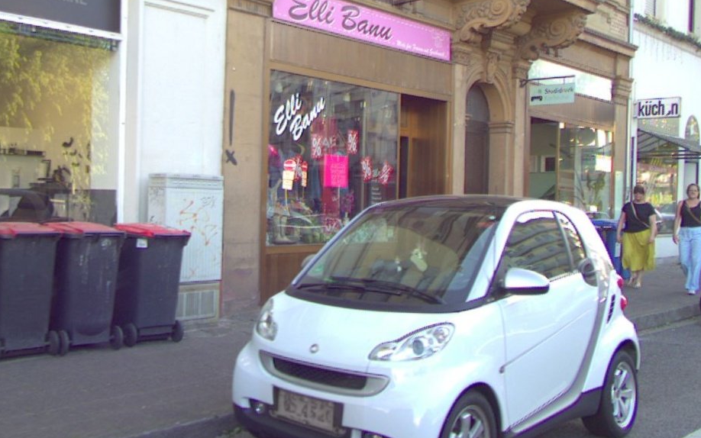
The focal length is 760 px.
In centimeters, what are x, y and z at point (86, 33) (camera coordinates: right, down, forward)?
(-261, -179, 718)

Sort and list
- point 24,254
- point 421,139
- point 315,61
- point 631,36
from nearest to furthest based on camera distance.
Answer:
point 24,254 < point 315,61 < point 421,139 < point 631,36

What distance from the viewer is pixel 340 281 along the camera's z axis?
469 centimetres

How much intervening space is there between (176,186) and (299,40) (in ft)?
9.05

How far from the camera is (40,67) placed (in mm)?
10054

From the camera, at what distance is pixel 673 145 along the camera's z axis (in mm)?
20212

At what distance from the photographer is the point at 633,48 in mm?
16919

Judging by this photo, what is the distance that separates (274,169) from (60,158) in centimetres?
303

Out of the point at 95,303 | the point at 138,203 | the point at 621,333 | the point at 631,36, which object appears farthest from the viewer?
the point at 631,36

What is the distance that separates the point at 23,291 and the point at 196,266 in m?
2.14

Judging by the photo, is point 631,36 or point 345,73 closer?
point 345,73

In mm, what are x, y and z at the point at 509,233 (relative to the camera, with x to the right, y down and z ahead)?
(876, 79, 4610)

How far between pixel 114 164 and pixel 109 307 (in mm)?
1910

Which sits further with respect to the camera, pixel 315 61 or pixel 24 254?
pixel 315 61

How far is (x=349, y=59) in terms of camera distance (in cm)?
986

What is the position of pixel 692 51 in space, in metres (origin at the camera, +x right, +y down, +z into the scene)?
(8.08, -3.93, 20.34)

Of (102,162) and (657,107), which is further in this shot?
(657,107)

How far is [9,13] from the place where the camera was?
6440 millimetres

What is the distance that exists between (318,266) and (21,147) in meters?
6.37

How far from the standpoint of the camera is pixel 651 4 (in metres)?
18.5

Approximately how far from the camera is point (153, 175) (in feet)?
24.3

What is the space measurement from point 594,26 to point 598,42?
2.33 feet

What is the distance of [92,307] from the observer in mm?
6131
